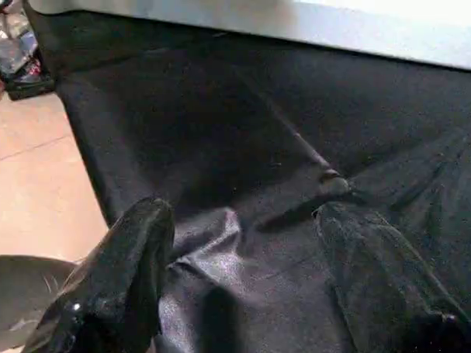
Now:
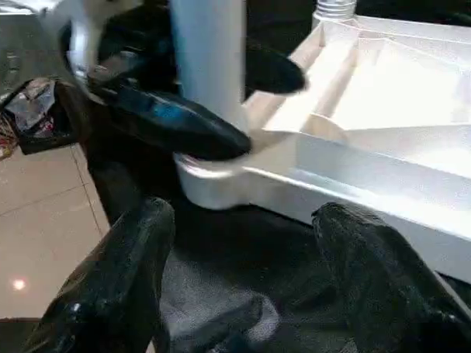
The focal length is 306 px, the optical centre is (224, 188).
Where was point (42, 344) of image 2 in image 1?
on the gripper
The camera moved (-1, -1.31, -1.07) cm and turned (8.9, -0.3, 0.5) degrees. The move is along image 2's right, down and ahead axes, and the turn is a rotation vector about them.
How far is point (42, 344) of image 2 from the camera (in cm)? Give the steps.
In image 1: it moves with the camera, so can't triangulate
Depth by eye ≈ 5.3 cm
